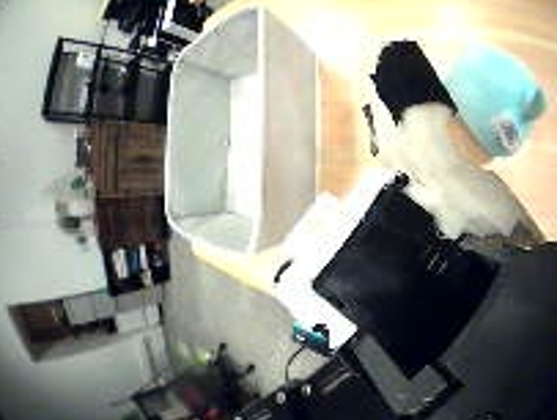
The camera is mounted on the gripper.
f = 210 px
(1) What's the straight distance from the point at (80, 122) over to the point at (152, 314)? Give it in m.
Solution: It comes to 2.98 meters.
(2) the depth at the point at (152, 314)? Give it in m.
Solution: I'd estimate 2.83 meters.
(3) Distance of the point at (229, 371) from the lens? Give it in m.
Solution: The depth is 2.00 meters.
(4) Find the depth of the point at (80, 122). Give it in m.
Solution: 1.47 meters or so.
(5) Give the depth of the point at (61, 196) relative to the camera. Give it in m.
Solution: Close to 1.47 meters.
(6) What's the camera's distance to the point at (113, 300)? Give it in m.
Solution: The point at (113, 300) sits about 2.13 meters away.
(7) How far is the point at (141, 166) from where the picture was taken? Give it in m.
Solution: It's about 1.91 meters away.
